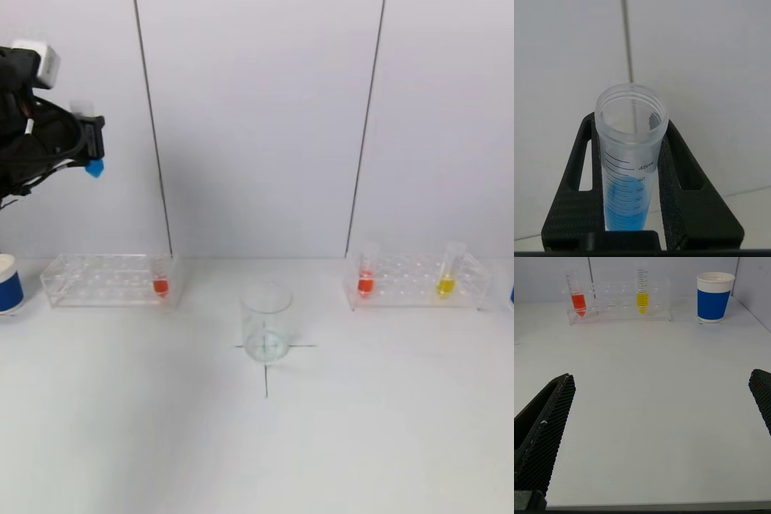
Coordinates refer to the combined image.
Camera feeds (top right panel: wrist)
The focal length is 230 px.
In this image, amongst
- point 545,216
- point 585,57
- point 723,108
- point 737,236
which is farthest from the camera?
point 545,216

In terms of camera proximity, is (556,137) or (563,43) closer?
(563,43)

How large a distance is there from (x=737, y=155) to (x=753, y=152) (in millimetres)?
30

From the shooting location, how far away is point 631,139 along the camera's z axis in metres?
0.099

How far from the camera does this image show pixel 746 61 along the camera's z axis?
0.307 meters

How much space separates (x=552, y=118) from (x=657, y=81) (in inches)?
5.53

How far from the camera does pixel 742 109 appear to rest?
355 mm

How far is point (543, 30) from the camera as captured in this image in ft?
0.718

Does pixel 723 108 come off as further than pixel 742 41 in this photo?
Yes

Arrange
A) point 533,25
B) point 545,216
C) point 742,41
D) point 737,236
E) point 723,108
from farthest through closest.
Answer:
point 545,216
point 723,108
point 742,41
point 533,25
point 737,236

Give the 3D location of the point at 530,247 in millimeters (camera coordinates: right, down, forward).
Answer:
(-218, 232, 420)

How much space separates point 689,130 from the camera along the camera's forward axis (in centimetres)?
35.3

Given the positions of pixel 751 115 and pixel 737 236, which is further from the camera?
pixel 751 115

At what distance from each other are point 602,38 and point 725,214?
217 mm

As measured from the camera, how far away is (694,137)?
14.37 inches

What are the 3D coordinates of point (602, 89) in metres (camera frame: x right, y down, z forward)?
(-0.049, -0.048, 0.275)

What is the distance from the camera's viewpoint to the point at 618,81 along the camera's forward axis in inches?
10.82

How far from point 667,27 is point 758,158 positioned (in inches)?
11.70

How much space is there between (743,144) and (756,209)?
0.160 metres

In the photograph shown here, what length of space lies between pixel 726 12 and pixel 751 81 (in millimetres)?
106

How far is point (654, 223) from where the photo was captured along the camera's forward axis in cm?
43.1

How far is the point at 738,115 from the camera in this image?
0.361 metres

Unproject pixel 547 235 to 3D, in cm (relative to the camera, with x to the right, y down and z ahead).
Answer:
(-2.7, 3.0, 6.2)
